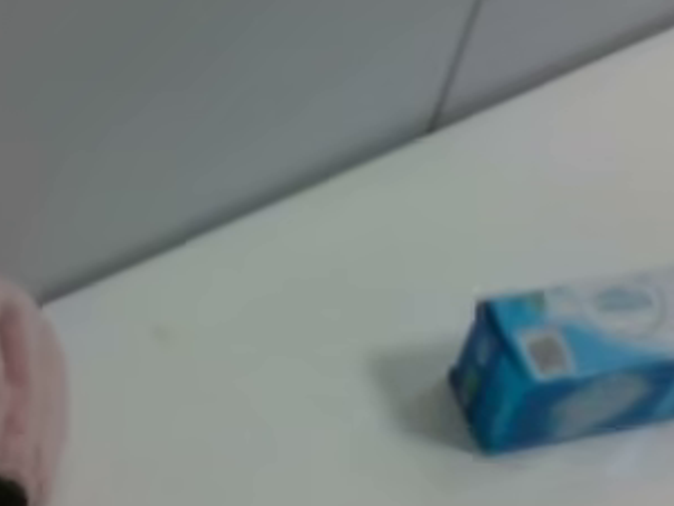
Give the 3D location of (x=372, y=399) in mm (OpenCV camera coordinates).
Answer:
(14, 57, 533)

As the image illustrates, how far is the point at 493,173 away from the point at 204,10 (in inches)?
7.06

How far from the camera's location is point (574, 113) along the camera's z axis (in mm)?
667

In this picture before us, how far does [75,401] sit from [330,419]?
0.097 meters

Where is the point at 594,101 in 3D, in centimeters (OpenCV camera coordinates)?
(12.3, -7.3, 67.6)

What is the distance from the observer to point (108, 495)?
0.482m

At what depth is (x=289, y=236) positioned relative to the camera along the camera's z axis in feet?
1.892

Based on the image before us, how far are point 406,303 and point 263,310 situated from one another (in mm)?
61

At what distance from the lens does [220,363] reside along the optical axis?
528 mm

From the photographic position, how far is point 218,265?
0.559 m

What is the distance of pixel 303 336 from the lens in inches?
21.47

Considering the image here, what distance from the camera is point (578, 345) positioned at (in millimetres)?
498

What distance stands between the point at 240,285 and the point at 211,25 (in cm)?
10.7

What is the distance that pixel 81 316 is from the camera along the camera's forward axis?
1.735ft

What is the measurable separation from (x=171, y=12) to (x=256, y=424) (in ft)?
0.516

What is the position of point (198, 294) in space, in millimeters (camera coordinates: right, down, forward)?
(-56, 17, 547)

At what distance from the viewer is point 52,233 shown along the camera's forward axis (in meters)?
0.541

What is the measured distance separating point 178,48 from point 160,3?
0.027 metres

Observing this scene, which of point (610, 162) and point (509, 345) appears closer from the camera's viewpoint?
point (509, 345)
